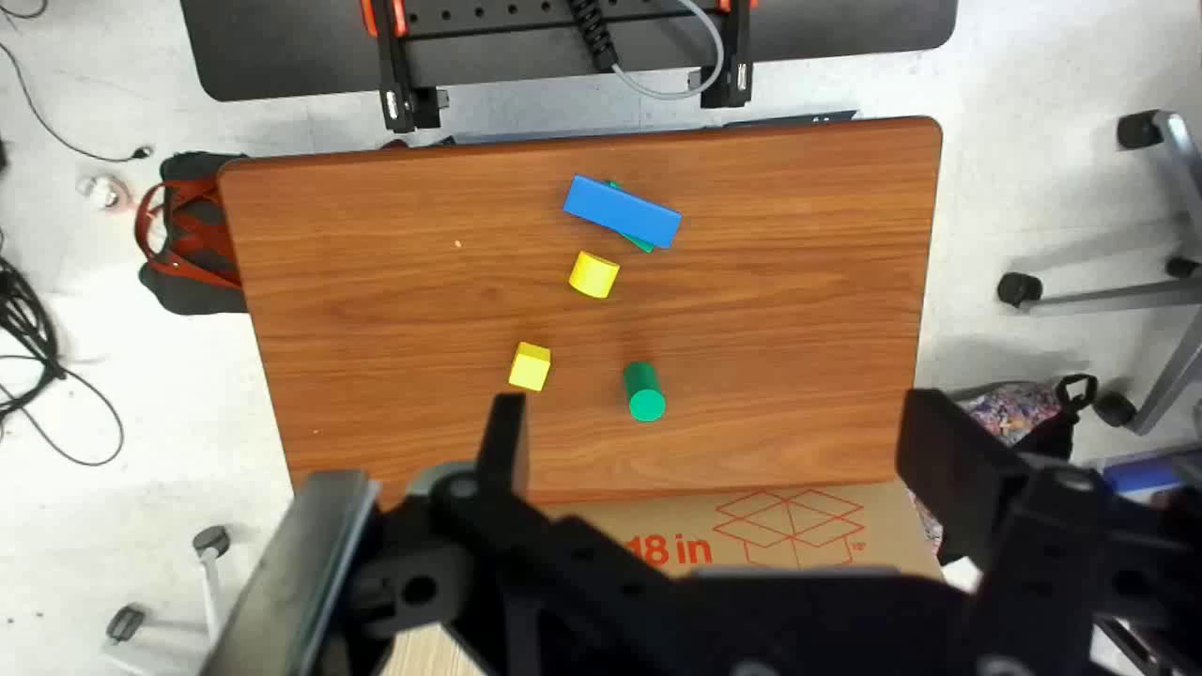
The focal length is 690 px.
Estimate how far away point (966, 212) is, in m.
1.296
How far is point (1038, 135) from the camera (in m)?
1.248
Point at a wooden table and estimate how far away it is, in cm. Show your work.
Pixel: (769, 310)
Opposite edges: (257, 340), (922, 298)
Apparent span = √((922 − 257)² + (340 − 298)²) = 666 px
True span ≈ 58.3 cm
Distance from the camera = focal length × true span / apparent span = 690 × 58.3 / 666 = 60.4 cm
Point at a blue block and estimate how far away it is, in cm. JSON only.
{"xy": [622, 211], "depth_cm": 52.1}
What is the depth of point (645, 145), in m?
0.550
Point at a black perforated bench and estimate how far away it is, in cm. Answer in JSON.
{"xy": [300, 57], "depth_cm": 55.7}
